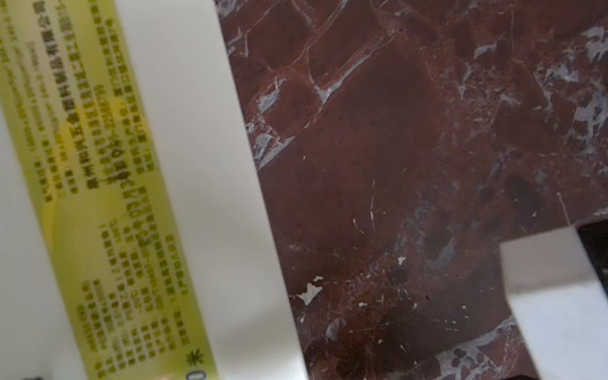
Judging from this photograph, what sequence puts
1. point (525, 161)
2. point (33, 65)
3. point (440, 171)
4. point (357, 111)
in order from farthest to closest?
point (525, 161), point (440, 171), point (357, 111), point (33, 65)

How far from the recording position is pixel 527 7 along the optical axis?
9.90 inches

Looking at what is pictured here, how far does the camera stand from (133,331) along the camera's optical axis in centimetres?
10.5

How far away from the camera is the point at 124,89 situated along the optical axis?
9.6cm

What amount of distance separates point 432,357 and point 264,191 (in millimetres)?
129

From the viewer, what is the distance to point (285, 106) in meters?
0.203

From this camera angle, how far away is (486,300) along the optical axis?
0.863 feet

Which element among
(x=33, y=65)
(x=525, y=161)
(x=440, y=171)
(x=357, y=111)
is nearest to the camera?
(x=33, y=65)

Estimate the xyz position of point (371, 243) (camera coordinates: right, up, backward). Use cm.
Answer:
(3.1, -2.5, -23.0)

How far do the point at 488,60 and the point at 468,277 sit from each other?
0.109 meters

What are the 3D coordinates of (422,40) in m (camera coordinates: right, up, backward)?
(0.057, 0.072, -0.228)

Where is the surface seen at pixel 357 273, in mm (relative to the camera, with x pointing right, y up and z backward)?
(24, -39, -229)

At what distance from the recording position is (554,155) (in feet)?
0.888

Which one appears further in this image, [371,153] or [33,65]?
[371,153]

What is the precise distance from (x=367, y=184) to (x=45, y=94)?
165mm

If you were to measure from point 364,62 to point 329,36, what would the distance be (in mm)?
22

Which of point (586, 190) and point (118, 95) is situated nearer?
point (118, 95)

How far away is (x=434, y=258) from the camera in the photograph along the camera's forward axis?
247 mm

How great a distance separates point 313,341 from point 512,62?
0.568ft

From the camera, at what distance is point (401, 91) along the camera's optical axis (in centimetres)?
22.7

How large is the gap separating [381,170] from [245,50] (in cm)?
8.9

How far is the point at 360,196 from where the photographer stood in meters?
0.225

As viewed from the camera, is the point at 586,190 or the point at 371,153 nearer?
the point at 371,153
